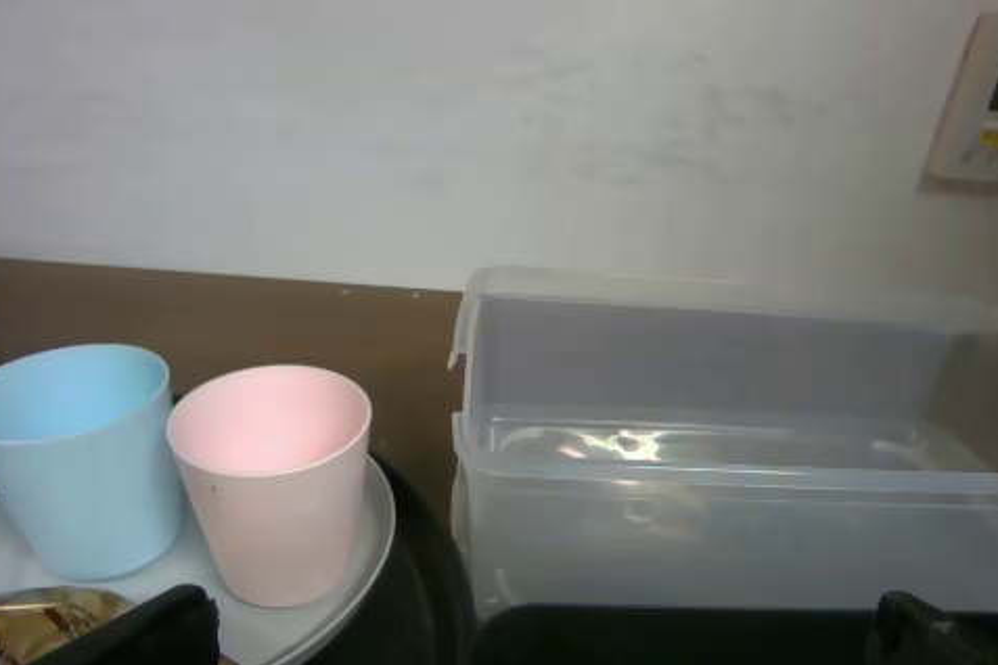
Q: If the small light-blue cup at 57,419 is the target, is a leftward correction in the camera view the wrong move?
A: no
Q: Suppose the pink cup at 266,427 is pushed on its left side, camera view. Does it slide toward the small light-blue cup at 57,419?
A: no
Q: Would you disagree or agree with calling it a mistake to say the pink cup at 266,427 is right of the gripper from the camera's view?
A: agree
